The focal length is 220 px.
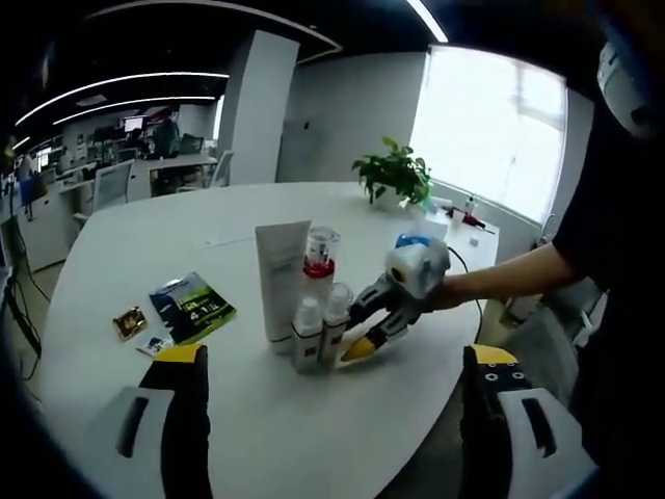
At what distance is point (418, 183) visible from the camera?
37.43 inches

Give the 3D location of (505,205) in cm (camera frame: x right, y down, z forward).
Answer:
(177.8, -46.2, 177.8)

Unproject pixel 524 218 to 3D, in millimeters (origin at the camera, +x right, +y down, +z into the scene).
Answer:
(1952, -316, 1649)

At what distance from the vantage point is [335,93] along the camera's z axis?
8.952 ft

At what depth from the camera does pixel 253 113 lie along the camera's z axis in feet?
7.600

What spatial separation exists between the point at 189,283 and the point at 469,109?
274.7cm

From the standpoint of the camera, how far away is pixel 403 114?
2221mm

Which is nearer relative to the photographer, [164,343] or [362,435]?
[362,435]

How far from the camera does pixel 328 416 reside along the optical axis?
0.665ft

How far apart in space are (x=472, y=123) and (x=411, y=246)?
245.8 cm

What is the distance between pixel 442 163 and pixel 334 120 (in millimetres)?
1716

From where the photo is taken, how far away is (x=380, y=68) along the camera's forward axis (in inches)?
85.47

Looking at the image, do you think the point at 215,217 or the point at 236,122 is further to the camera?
the point at 236,122

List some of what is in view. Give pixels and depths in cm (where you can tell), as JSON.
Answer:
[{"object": "green packet", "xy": [192, 305], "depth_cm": 30.3}, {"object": "small snack packet", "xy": [130, 321]}, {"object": "tall white tube", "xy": [281, 281], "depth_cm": 21.9}, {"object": "clear cap", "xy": [321, 253]}, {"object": "potted plant", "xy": [393, 175], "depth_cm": 95.3}, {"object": "white round table", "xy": [125, 250]}]

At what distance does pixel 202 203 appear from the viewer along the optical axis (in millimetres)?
741

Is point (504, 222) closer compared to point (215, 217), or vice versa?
point (215, 217)

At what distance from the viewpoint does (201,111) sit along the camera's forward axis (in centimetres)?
431.0

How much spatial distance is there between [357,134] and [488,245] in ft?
7.847
